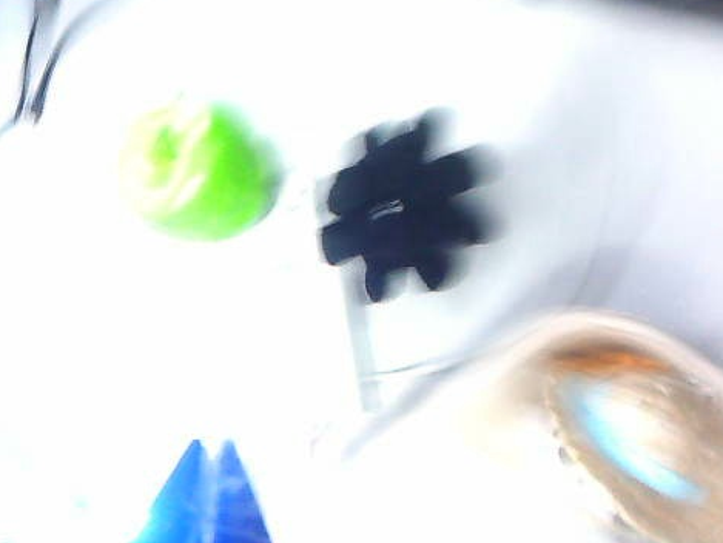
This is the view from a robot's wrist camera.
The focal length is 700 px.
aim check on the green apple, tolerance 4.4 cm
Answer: No.
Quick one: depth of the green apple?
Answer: 32.6 cm.
